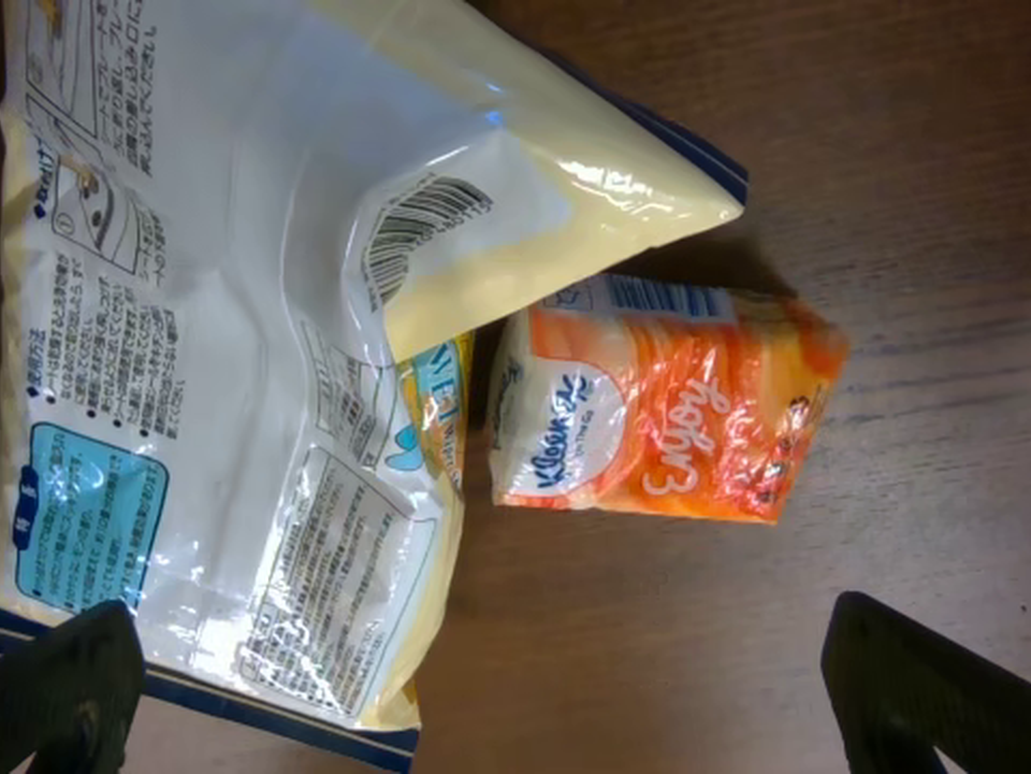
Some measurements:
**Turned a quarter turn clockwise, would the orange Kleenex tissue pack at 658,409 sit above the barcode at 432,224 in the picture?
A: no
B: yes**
A: no

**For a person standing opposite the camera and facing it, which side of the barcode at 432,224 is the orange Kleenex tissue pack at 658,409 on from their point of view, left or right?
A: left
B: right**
A: left

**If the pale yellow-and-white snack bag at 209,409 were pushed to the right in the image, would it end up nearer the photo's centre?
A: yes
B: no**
A: yes

